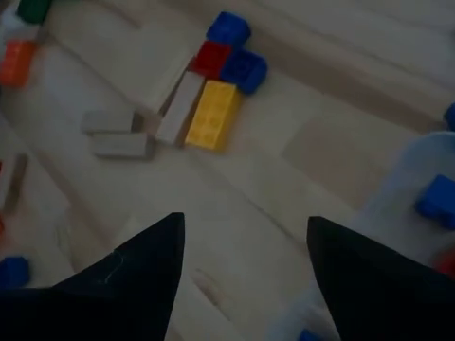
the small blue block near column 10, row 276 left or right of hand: left
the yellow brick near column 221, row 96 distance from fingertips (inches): 7.9
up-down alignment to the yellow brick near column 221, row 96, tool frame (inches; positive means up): 0.8
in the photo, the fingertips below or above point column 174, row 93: below
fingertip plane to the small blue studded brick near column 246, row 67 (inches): 8.0
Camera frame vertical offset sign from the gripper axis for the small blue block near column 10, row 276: down
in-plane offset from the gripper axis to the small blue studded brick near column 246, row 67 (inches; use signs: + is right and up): 0.5, 1.8
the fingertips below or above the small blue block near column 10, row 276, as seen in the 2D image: above
